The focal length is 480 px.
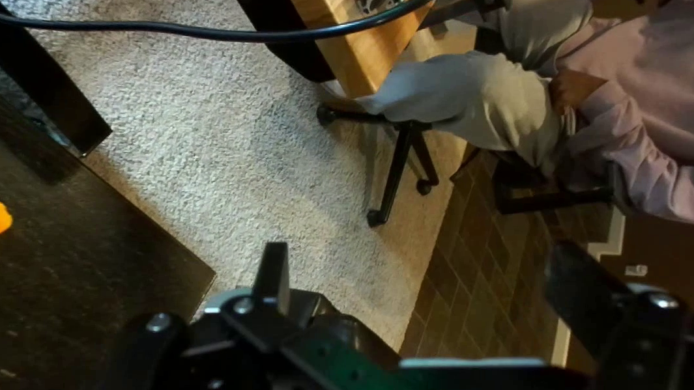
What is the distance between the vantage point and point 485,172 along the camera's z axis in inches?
97.03

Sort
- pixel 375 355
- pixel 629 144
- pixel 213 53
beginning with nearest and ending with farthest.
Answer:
pixel 375 355 → pixel 629 144 → pixel 213 53

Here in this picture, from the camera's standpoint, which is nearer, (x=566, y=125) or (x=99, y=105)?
(x=99, y=105)

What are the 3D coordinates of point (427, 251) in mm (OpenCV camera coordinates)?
(324, 229, 1939)

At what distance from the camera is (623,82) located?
3.581 feet

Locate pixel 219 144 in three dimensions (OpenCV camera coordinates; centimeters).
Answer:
(-31.1, -12.3, 115.9)

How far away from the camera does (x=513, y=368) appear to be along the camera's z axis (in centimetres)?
9.7

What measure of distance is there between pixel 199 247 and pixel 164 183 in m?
0.17

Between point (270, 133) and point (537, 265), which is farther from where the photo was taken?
point (537, 265)

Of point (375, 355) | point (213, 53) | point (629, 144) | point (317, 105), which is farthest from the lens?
point (317, 105)

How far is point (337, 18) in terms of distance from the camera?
380 mm

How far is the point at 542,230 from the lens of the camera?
3.12 meters

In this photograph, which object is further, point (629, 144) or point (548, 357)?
point (548, 357)

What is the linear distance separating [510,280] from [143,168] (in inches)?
85.75

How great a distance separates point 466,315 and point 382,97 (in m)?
1.41

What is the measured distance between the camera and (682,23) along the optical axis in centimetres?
105.8

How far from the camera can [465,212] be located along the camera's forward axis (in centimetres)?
224.4

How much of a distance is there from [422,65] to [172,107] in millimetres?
564

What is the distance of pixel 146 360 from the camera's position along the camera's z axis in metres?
0.09

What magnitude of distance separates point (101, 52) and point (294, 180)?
579 millimetres

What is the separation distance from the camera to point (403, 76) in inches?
42.43

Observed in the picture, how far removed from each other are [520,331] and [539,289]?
1.367ft

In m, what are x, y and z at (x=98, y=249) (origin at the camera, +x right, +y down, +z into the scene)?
(-0.278, 0.060, 0.523)
